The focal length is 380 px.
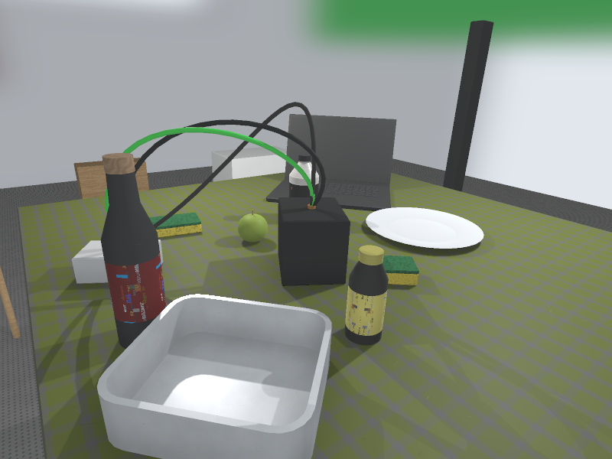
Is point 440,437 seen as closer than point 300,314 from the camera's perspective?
Yes

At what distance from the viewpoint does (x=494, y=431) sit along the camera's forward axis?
37.2cm

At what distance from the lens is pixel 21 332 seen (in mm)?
1829

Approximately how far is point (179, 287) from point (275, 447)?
35.7 cm

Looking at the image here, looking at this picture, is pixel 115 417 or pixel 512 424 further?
pixel 512 424

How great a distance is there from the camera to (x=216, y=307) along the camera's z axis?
478 millimetres

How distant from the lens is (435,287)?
0.630 meters

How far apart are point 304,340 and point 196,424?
0.184m

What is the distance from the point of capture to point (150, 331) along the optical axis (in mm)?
412

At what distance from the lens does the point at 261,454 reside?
1.011 feet

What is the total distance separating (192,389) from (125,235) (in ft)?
0.590

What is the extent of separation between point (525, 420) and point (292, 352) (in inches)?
10.01

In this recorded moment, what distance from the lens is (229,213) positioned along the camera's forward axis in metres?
0.936

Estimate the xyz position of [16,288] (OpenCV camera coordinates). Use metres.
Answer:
(-1.663, 0.341, 2.189)

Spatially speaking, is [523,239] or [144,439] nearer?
[144,439]

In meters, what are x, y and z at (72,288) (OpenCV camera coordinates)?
(-0.362, 0.091, 0.591)

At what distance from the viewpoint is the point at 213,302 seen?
476mm
